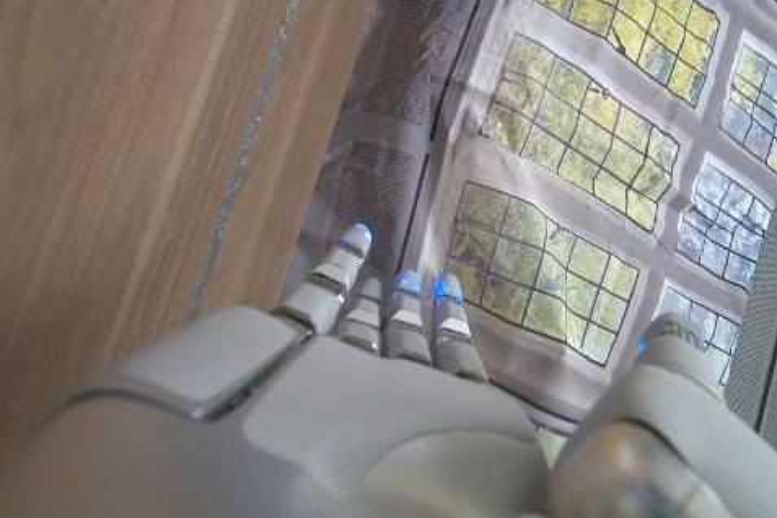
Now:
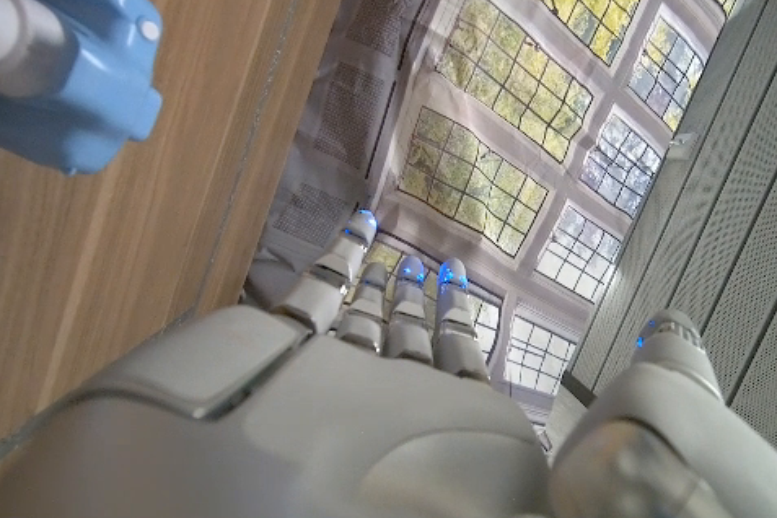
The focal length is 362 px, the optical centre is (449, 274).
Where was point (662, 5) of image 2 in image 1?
[744, 32]
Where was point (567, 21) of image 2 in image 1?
[638, 60]
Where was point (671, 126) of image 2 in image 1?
out of view
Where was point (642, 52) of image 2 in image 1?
[730, 87]
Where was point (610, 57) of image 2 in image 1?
[694, 97]
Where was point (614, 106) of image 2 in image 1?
[707, 154]
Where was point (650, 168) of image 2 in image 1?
[760, 225]
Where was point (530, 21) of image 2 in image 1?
[593, 64]
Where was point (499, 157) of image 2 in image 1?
[572, 234]
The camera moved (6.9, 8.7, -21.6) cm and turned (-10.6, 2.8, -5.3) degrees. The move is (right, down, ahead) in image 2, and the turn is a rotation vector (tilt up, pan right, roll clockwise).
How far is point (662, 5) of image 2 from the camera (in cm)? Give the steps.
Match in image 1: (744, 32)
Lens distortion: small, but non-square pixels can throw off triangulation
Estimated depth ≈ 82.8 cm
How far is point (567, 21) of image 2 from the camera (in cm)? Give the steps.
Match in image 1: (638, 60)
Lens distortion: small, but non-square pixels can throw off triangulation
Estimated depth ≈ 76.2 cm
